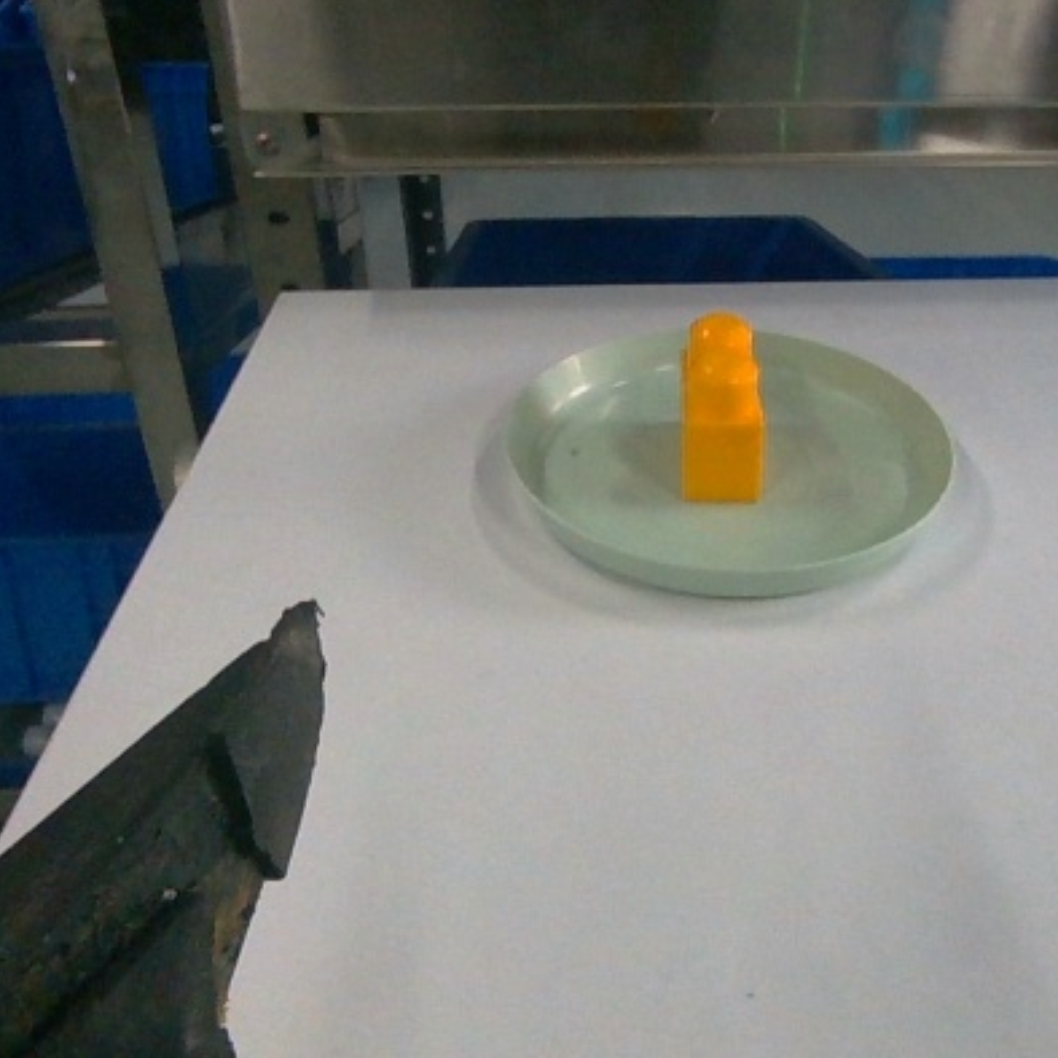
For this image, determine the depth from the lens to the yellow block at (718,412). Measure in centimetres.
Around 39 centimetres
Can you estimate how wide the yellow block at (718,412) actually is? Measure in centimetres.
Around 3 centimetres
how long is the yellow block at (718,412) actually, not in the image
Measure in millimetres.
Around 74 millimetres
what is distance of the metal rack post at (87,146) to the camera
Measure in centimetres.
Around 63 centimetres
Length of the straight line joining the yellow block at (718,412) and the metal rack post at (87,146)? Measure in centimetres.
Around 46 centimetres
